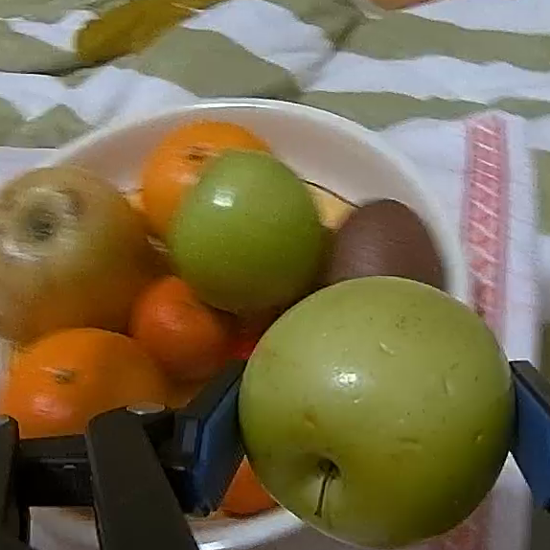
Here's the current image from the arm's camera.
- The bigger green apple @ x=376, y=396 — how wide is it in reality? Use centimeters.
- 4.7 centimeters
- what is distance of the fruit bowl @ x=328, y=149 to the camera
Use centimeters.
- Close to 30.7 centimeters.
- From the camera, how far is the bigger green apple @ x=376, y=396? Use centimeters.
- Roughly 11.0 centimeters from the viewpoint.
